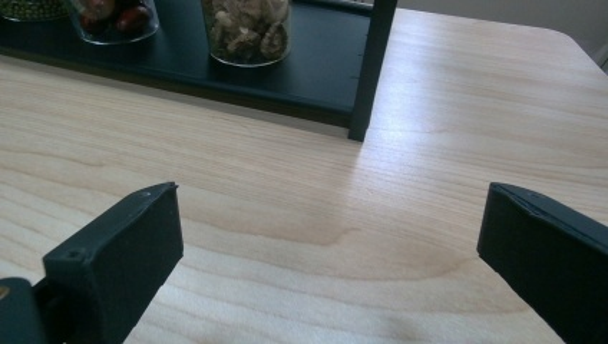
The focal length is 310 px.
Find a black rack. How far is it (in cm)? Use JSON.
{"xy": [316, 88], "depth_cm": 21.4}
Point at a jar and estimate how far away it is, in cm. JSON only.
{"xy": [245, 23], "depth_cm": 21.2}
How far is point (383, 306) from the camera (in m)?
0.12
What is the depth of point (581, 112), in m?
0.23
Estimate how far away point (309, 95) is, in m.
0.21
